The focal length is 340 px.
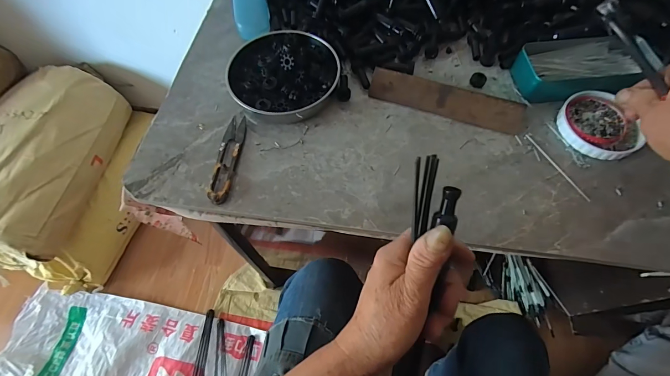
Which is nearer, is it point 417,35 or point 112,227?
point 417,35

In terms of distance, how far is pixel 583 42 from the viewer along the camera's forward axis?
1.408 ft

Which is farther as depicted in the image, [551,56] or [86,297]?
[86,297]

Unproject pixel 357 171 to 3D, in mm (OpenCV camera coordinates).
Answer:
(26, -19, 382)

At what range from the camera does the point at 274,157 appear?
0.394 meters

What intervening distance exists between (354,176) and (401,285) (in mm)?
160

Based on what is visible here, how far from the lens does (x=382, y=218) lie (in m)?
0.356

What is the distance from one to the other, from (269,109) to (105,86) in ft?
3.321

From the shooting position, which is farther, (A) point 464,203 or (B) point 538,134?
(B) point 538,134

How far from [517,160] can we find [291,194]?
25.9cm

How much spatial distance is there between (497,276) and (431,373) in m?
0.408

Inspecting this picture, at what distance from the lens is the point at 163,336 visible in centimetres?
103.5

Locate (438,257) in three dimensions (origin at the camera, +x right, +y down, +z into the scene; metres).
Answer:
(0.074, 0.050, 0.241)

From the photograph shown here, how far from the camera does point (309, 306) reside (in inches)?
18.86

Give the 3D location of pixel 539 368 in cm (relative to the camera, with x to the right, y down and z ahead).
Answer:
(31.7, 28.0, 52.1)

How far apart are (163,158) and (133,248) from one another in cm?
94.1

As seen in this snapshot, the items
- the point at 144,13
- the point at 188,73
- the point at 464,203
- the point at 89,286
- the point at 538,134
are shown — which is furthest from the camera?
the point at 144,13

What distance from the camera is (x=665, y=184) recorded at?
1.188 ft

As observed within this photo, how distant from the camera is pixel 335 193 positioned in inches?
14.52

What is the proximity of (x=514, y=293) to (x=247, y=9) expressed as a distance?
1054mm

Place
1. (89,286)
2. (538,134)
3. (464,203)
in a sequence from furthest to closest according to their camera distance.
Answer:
(89,286) > (538,134) > (464,203)

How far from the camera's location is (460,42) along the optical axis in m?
0.476

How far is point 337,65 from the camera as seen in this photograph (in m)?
0.427
